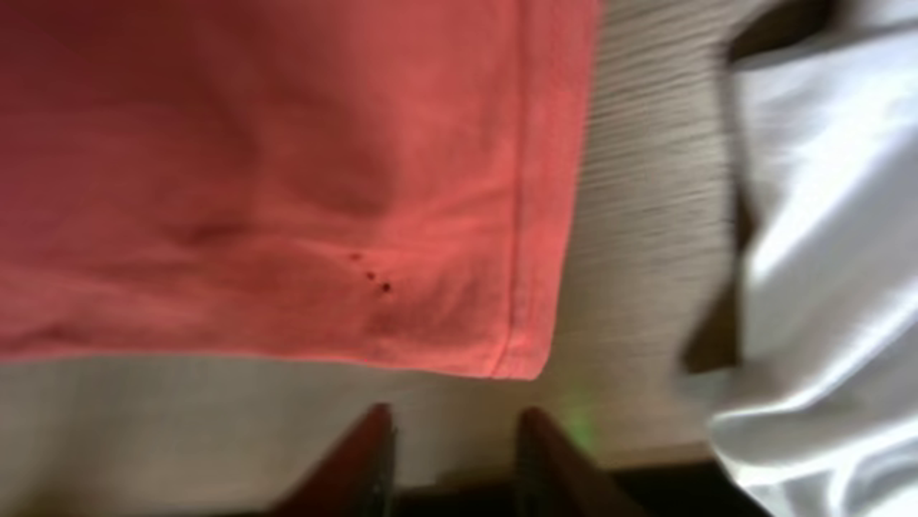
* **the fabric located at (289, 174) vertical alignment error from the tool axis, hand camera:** 4.0 centimetres up
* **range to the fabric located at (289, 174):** 12.4 centimetres
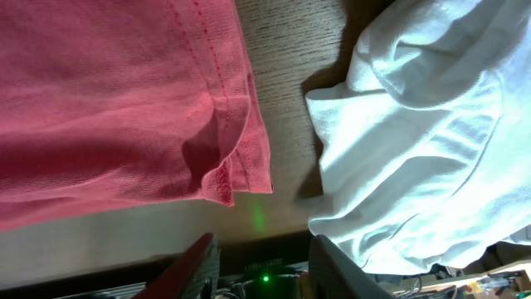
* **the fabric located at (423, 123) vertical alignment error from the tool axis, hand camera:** 3.4 centimetres up
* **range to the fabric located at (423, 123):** 11.2 centimetres
